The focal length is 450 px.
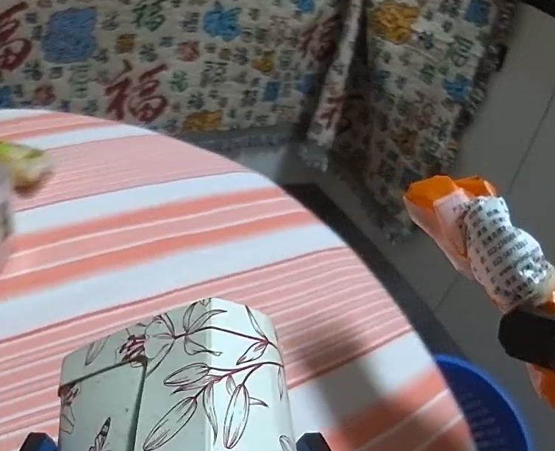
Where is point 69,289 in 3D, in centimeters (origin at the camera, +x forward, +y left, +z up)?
(23.1, 11.3, -3.3)

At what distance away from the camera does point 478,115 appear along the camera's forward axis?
75.2 cm

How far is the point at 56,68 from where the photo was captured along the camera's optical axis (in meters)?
0.647

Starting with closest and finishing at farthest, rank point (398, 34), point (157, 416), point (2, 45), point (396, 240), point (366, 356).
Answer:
point (157, 416), point (366, 356), point (2, 45), point (398, 34), point (396, 240)

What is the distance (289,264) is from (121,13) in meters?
0.560

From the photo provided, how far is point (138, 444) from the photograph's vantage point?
79mm

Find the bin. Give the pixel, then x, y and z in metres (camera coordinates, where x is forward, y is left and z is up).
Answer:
[490, 427], at (0.553, -0.314, -0.256)

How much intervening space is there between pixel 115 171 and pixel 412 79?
2.056ft

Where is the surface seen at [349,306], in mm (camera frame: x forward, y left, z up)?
(285, -46, -49)

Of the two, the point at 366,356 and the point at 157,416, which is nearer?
the point at 157,416

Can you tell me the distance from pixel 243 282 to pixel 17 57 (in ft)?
1.889

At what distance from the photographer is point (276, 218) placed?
34.0 cm

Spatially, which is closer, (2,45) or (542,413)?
(2,45)

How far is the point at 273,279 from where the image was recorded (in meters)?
0.284

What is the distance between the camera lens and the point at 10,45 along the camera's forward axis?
0.582 m

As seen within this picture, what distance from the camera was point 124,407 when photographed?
0.286 feet

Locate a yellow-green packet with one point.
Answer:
(4, 155)

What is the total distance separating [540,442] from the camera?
65.2 centimetres

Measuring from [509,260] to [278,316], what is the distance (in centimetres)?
14.9
